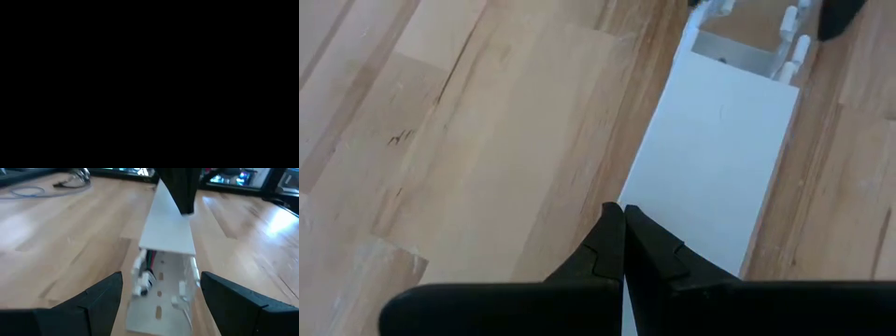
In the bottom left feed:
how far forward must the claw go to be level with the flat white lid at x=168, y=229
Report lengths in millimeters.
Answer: 58 mm
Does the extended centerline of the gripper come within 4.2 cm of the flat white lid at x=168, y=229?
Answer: Yes
